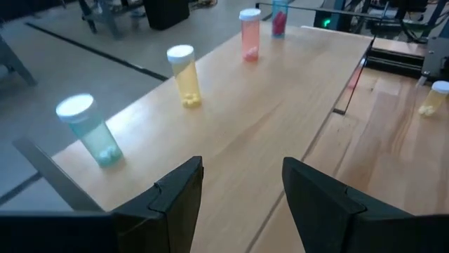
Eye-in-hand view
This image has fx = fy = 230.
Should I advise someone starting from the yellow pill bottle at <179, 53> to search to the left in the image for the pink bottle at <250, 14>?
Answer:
no
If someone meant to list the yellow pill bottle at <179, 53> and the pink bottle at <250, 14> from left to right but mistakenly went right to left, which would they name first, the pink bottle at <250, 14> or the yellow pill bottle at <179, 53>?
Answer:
the pink bottle
